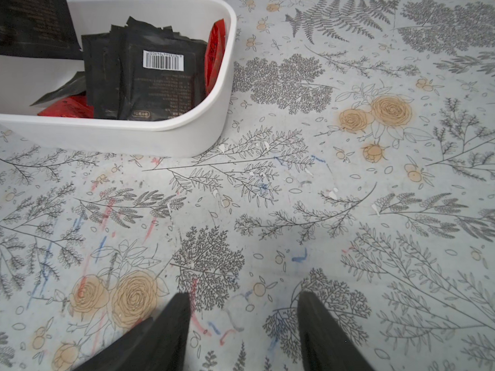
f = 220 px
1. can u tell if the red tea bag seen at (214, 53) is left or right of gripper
left
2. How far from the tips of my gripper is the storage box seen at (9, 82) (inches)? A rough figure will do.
12 inches
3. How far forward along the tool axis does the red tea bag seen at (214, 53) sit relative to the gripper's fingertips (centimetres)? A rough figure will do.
18 centimetres
